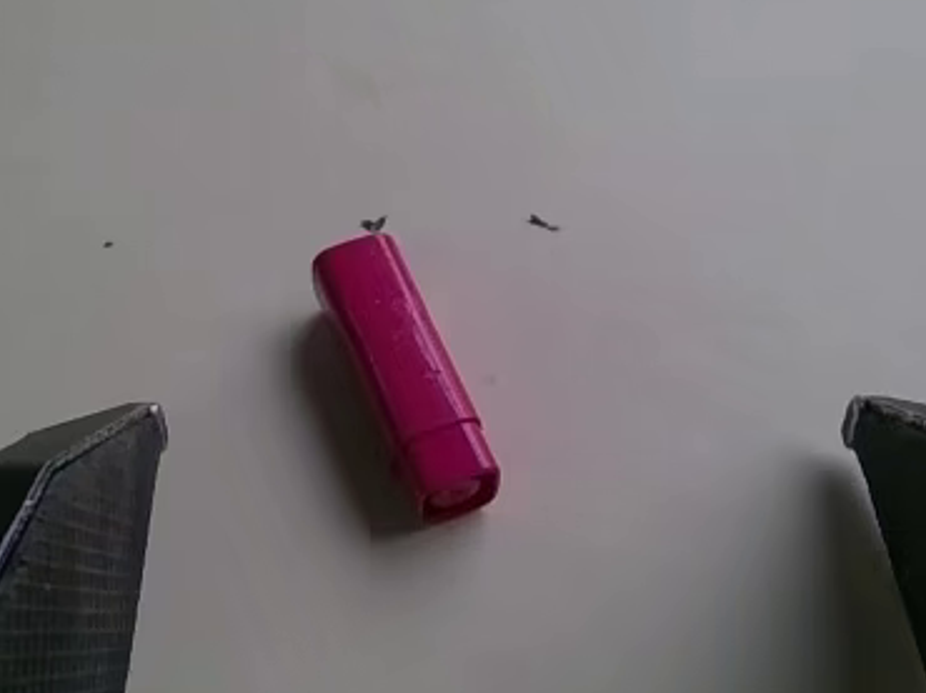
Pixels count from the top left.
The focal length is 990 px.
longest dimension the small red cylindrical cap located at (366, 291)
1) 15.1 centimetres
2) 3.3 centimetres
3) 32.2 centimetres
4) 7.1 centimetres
2)

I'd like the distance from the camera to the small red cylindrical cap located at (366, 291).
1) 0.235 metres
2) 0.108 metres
2)

